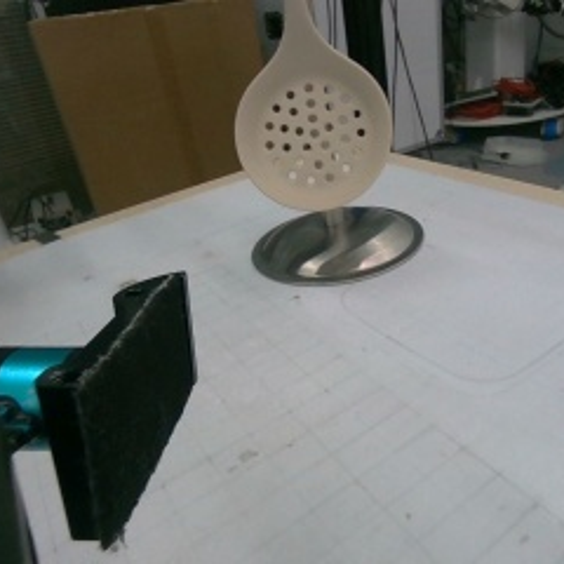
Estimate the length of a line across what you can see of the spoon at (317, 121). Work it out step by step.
True span ≈ 10.4 cm
Opposite edges: (280, 204), (347, 56)
Span in pixels = √((347 − 280)² + (204 − 56)²) = 162 px
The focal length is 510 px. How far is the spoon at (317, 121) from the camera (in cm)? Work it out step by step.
Distance = focal length × true span ÷ span in pixels = 510 × 10.4 ÷ 162 = 32.7 cm
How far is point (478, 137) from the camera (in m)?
2.901
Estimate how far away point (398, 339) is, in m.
0.308
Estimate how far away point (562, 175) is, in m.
2.294
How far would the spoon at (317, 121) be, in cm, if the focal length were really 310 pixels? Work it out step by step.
Distance = focal length × true span ÷ span in pixels = 310 × 10.4 ÷ 162 = 19.9 cm
